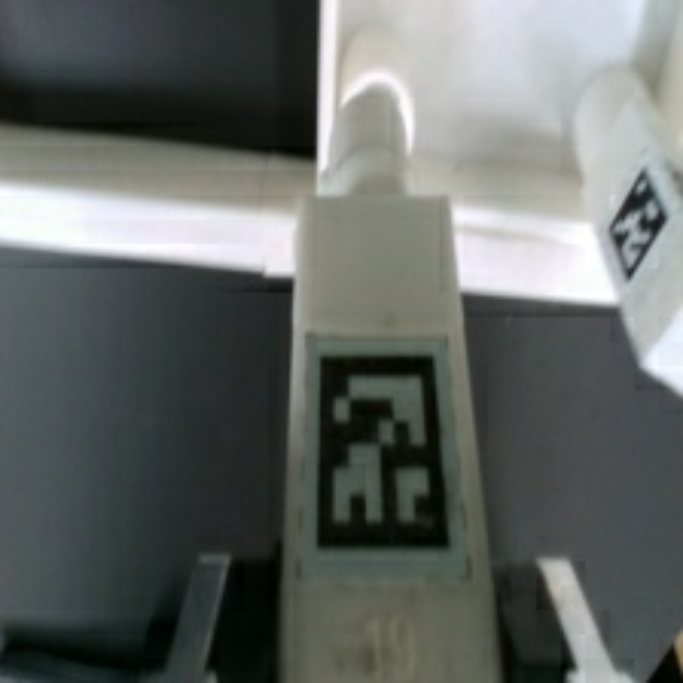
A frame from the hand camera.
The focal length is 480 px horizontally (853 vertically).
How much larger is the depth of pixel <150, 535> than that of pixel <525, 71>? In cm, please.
~15.7 cm

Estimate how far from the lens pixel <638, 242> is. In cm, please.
~19.7 cm

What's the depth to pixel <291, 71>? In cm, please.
~23.2 cm

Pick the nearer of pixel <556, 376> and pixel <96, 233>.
pixel <96, 233>

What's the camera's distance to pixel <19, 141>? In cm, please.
~23.6 cm

